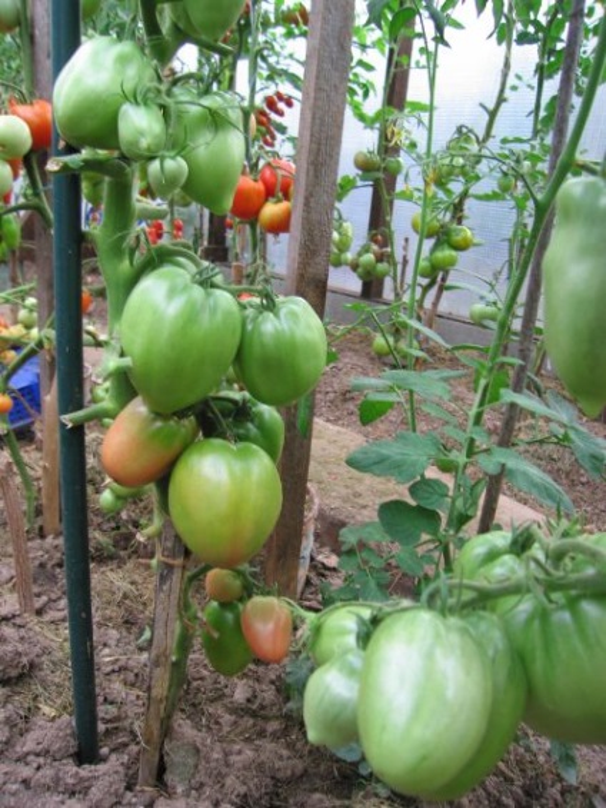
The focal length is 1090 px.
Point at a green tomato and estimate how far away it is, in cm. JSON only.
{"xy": [423, 701], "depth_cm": 54.5}
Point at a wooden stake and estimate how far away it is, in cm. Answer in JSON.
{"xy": [162, 655], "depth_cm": 89.9}
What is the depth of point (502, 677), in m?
0.568
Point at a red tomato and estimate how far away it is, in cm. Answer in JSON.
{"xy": [267, 628], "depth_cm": 86.8}
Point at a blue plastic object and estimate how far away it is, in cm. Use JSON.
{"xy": [25, 393], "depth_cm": 195.3}
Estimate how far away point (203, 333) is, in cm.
72.1
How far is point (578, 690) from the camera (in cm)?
56.8
